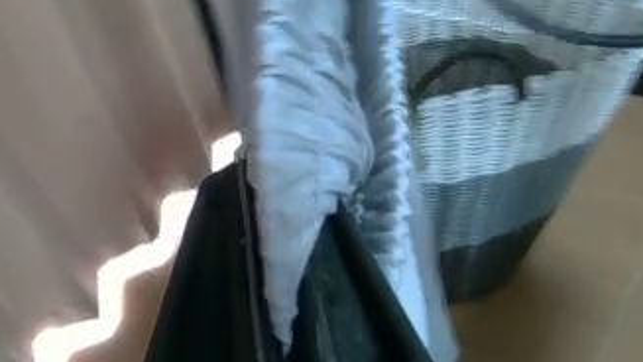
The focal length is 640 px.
Can you estimate how far the spot at pixel (642, 311) is from the spot at pixel (482, 286)? I need it in meters. Answer in JSON.
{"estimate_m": 0.246}

Estimate depth: the spot at pixel (433, 8). I need it in meters. Answer in JSON.
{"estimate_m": 1.066}

How far away from the viewer does the spot at pixel (32, 284) sit? I need it in meters. Answer in JSON.
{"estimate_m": 0.971}

How far is the spot at pixel (111, 140) from where the picture was taken? I need it in meters. Answer in JSON.
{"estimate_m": 1.039}

